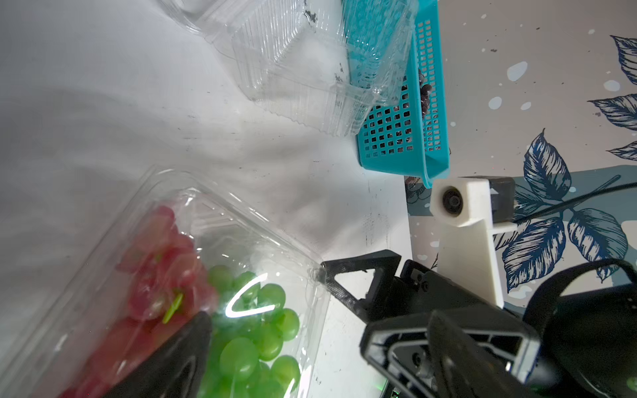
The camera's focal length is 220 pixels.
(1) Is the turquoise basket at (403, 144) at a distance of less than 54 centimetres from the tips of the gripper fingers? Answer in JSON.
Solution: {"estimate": true}
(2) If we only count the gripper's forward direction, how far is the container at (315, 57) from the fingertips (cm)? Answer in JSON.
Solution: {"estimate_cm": 26.9}
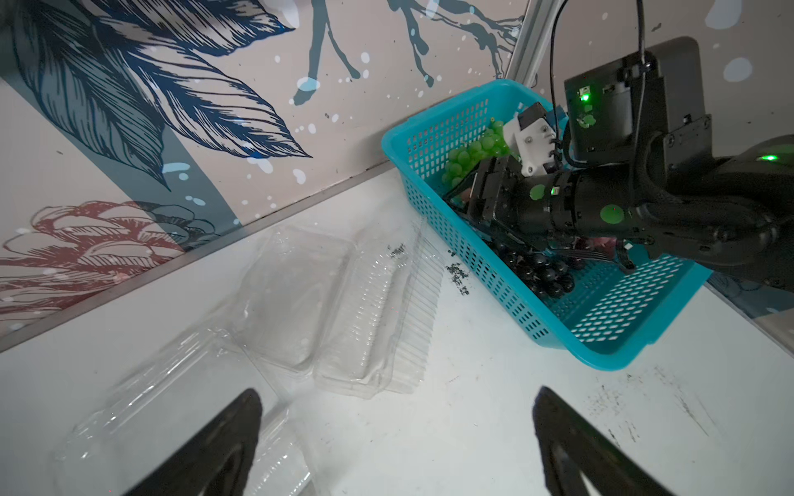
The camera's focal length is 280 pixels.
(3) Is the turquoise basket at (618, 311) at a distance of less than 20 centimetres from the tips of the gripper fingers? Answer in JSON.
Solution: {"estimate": false}
